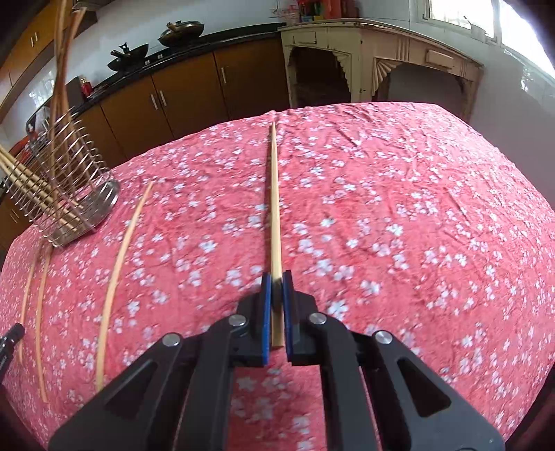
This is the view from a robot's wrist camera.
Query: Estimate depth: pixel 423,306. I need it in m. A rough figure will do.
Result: Its depth is about 0.10 meters.
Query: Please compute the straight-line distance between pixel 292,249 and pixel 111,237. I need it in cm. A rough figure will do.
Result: About 18 centimeters.
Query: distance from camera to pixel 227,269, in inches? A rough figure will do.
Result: Somewhere near 5 inches.
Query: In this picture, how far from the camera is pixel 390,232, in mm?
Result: About 140 millimeters from the camera.
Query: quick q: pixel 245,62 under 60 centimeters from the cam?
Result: no
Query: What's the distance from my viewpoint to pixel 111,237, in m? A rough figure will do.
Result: Roughly 0.17 meters.
